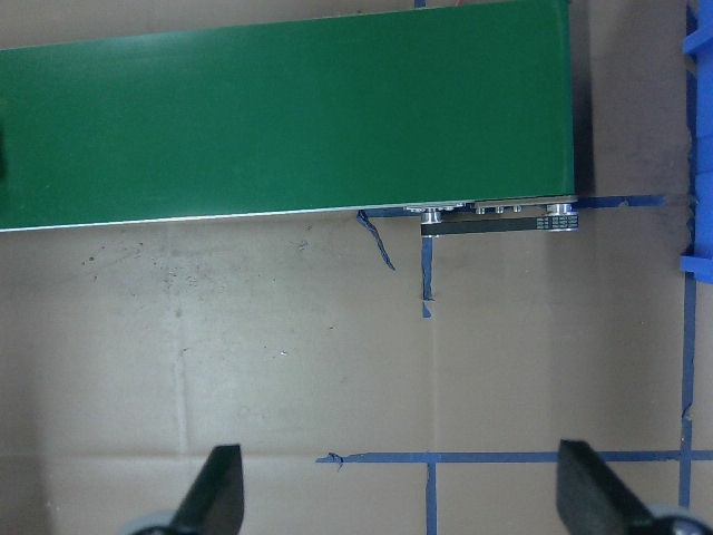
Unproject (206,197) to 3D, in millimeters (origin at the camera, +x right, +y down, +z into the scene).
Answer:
(-124, -57, 424)

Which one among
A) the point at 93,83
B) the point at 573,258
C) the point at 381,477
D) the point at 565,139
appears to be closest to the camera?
the point at 565,139

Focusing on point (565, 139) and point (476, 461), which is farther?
point (476, 461)

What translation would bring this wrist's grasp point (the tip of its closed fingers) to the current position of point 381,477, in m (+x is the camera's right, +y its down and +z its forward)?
(0.011, 0.149, 0.350)

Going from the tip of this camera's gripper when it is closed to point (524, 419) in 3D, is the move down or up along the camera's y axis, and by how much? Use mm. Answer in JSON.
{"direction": "down", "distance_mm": 88}

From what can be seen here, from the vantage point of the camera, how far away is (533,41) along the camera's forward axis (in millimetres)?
395

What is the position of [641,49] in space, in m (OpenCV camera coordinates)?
(0.250, -0.193, 0.457)

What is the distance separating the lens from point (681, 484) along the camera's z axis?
1.603 ft

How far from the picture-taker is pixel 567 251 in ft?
1.568

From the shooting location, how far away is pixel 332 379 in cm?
50.6

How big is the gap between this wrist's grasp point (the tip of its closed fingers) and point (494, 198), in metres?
0.285

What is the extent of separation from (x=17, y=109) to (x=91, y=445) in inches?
13.01

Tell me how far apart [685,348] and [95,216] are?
537 mm

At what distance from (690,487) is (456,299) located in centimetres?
28.6

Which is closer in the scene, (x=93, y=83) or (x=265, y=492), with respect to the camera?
(x=93, y=83)

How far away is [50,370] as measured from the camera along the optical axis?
527 millimetres

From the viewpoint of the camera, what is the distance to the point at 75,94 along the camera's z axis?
42.6cm

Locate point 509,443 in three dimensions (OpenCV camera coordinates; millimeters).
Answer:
(145, 169, 498)

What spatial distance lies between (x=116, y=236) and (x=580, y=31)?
474mm

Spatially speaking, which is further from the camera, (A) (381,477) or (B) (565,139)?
(A) (381,477)

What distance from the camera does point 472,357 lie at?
493 mm

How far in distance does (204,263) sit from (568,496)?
427mm

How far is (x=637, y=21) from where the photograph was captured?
0.455 metres

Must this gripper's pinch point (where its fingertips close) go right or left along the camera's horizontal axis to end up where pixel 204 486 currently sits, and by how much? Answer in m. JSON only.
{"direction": "left", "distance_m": 0.048}

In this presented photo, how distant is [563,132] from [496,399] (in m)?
0.251

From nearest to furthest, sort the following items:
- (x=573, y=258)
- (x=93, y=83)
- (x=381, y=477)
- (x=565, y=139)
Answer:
(x=565, y=139) → (x=93, y=83) → (x=573, y=258) → (x=381, y=477)

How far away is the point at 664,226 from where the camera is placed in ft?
1.539
